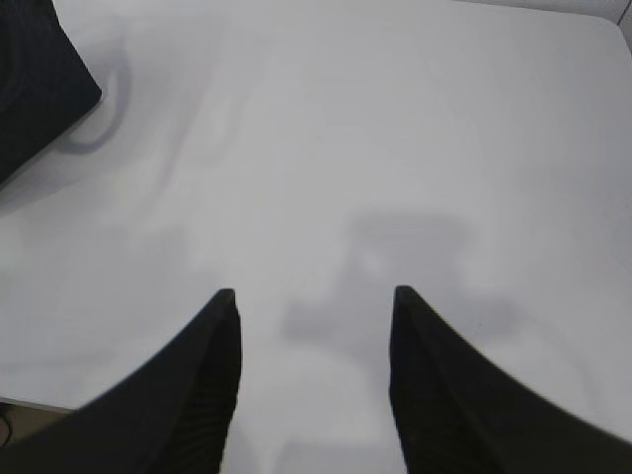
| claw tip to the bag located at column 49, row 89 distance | 43.6 cm. |
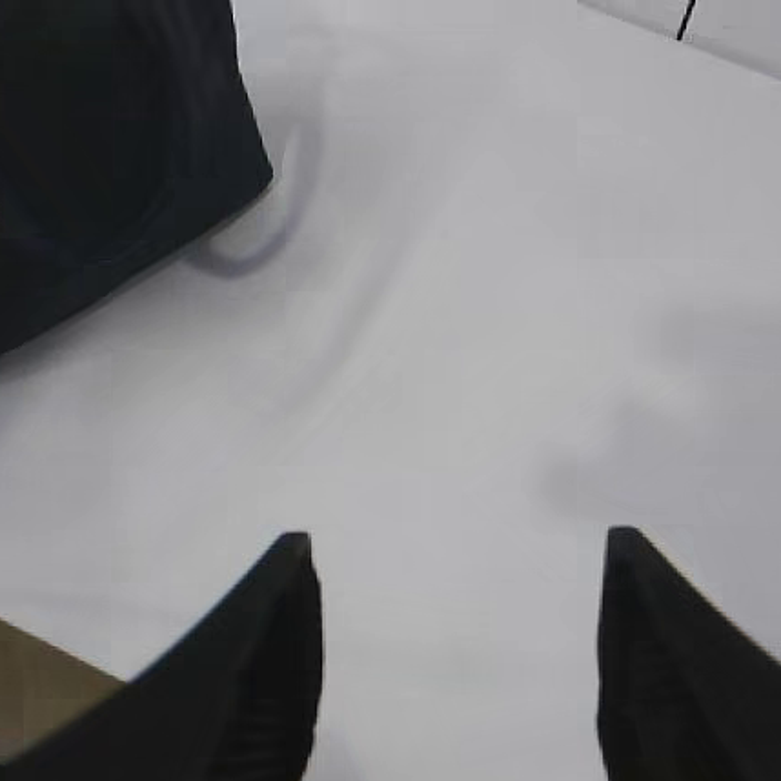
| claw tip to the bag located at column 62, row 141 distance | 38.5 cm. |
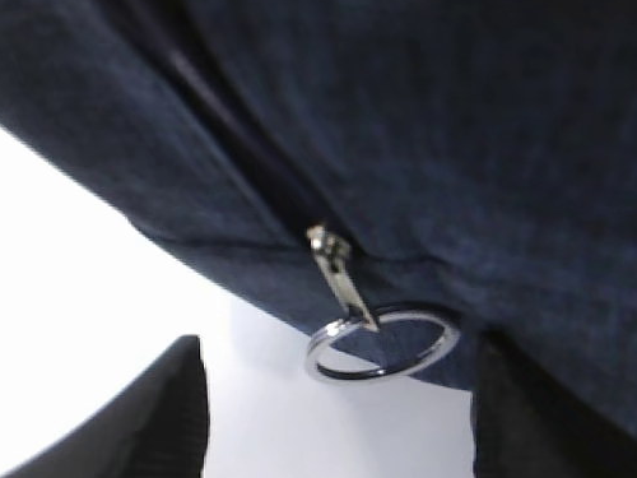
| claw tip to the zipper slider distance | 3.4 cm. |
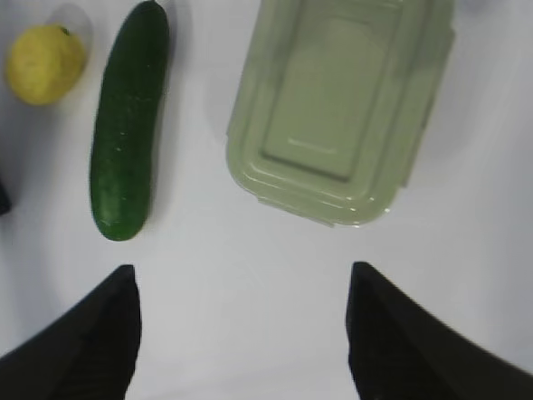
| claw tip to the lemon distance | 29.1 cm. |
